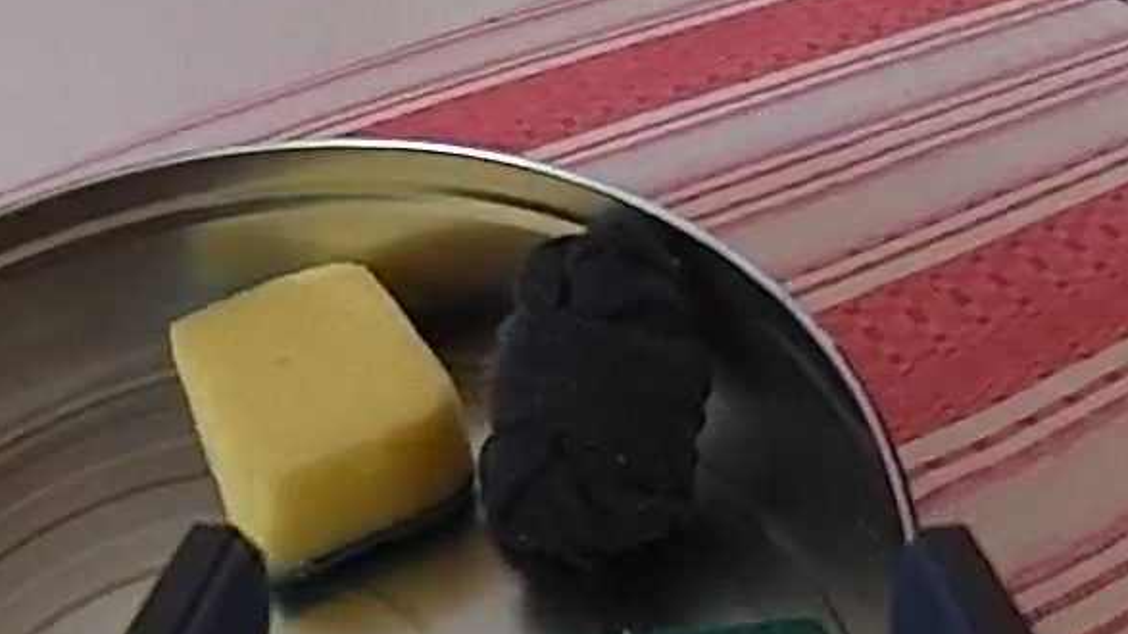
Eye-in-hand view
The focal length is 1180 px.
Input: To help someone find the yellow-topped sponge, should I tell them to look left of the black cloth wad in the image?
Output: Yes
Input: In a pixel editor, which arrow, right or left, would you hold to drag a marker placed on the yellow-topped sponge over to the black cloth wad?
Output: Right
